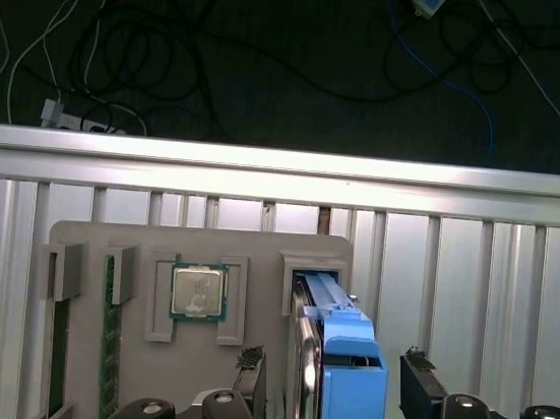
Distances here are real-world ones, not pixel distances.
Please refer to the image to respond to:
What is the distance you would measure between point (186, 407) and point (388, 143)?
95.3cm

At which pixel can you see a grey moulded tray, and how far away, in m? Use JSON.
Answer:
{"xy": [90, 238], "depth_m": 0.274}

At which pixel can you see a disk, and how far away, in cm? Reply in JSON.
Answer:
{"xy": [349, 391], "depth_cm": 12.5}

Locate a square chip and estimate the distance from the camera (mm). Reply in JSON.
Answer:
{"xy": [198, 290], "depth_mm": 263}

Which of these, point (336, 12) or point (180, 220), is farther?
point (336, 12)

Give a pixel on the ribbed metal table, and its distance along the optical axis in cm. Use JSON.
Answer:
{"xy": [476, 265], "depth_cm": 28.5}

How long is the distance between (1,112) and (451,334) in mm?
1280

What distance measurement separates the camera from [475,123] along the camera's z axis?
1.096m

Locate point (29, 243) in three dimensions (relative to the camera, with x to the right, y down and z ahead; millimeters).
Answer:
(-174, 24, 283)

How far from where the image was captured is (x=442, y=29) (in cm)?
109.3

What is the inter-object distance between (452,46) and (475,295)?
1.018 metres

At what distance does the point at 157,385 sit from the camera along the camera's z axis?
0.276 m

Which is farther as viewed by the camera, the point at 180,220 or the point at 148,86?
the point at 148,86

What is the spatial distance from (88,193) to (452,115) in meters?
1.048

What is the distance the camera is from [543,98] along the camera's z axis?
1095mm

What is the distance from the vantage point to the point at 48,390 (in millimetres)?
263

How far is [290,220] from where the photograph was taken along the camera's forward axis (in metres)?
0.284

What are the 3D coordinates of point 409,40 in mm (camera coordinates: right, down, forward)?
(357, -469, 1093)

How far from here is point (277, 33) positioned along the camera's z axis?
43.03 inches

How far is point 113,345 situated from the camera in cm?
26.3
